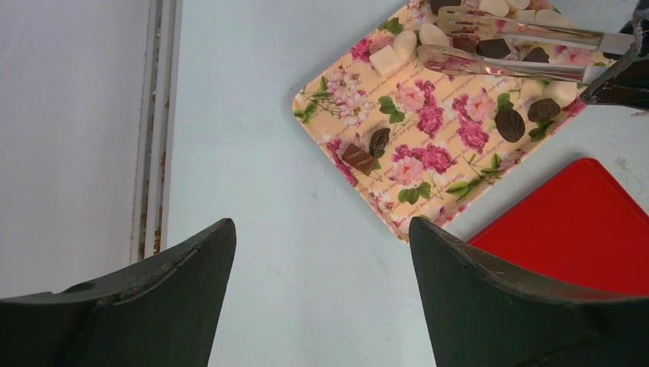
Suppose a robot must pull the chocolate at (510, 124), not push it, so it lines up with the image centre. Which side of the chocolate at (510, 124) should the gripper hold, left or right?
left
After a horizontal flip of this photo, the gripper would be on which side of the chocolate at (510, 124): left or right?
right
